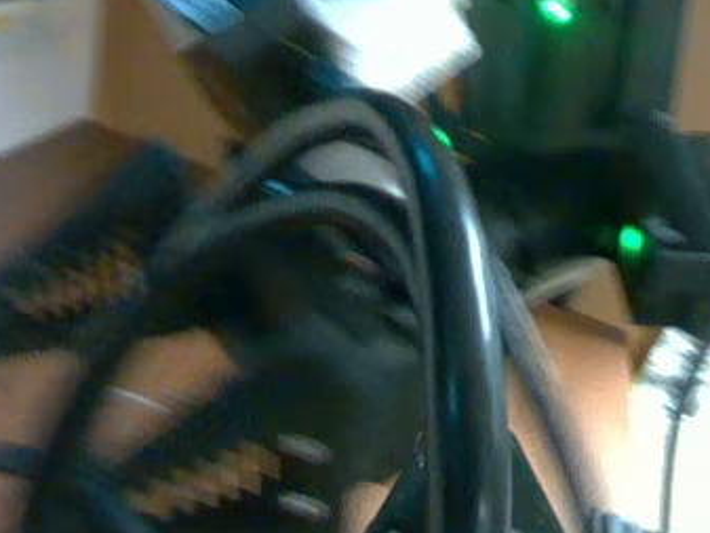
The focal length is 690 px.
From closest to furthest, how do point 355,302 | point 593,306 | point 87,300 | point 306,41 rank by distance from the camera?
1. point 306,41
2. point 355,302
3. point 87,300
4. point 593,306

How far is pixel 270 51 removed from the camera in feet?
0.465

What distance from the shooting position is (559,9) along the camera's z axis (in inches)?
7.41

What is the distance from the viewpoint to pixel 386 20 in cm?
14.8

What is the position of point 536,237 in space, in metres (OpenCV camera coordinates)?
(0.061, -0.010, 0.223)

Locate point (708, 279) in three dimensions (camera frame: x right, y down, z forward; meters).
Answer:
(0.112, 0.005, 0.203)

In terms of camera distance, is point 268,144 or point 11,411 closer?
point 268,144

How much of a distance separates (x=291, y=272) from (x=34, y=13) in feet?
2.571

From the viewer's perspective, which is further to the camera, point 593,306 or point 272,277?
point 593,306

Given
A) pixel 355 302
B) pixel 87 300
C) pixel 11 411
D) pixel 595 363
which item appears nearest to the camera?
pixel 355 302

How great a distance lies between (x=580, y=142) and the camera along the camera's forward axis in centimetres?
21.4

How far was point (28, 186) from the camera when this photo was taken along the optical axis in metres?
0.842

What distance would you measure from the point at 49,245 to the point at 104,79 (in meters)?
0.856

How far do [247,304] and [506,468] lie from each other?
0.477 ft

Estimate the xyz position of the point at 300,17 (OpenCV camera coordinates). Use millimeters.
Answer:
(-11, -51, 141)

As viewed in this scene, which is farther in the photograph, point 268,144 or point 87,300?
point 87,300

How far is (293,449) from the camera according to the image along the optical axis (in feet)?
0.548

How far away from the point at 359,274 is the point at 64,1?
2.699ft

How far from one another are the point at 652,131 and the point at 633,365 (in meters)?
0.726

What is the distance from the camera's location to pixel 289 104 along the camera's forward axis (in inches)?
5.97

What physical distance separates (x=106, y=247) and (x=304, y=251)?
2.46 inches

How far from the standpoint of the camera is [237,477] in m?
0.169

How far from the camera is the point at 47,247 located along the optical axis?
19.9 centimetres
